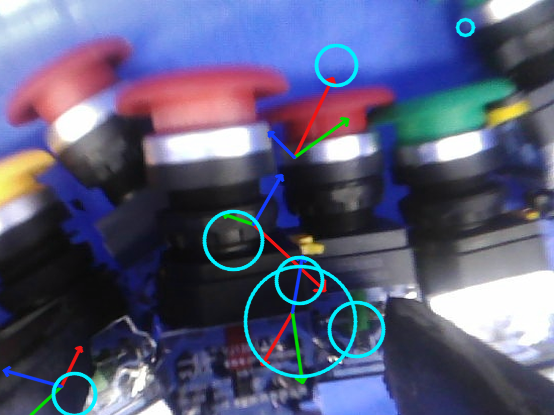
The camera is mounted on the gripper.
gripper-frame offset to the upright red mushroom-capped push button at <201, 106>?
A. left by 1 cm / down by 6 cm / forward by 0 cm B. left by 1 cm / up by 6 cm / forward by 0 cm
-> B
